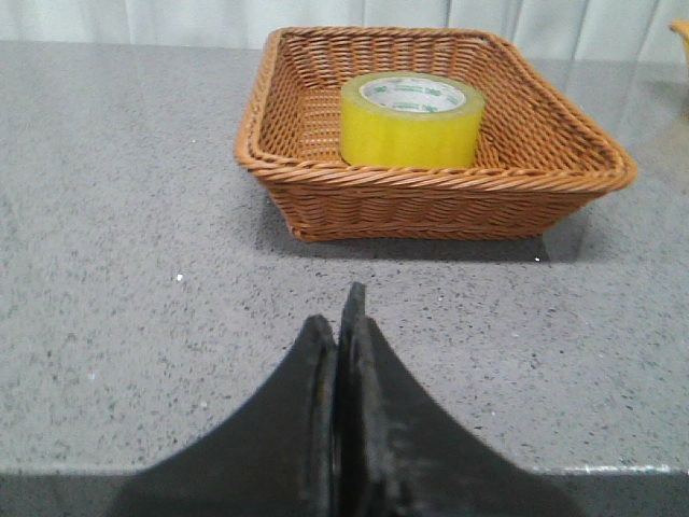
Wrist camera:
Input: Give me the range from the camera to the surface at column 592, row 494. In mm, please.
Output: Around 224 millimeters
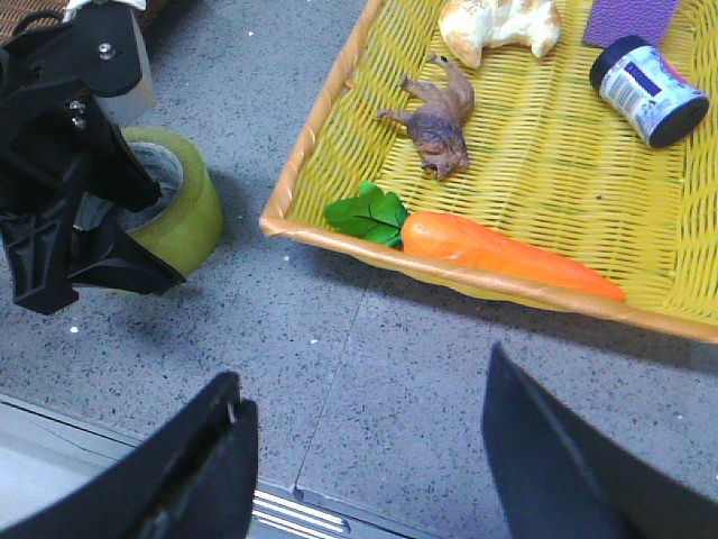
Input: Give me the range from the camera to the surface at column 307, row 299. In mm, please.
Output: Around 372 millimeters
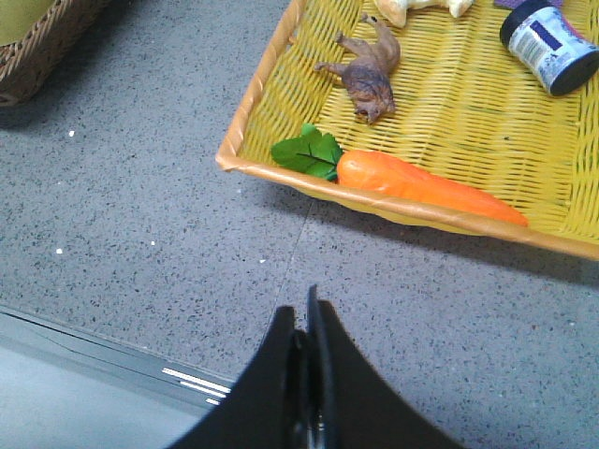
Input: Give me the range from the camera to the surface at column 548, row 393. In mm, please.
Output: Around 294 millimeters
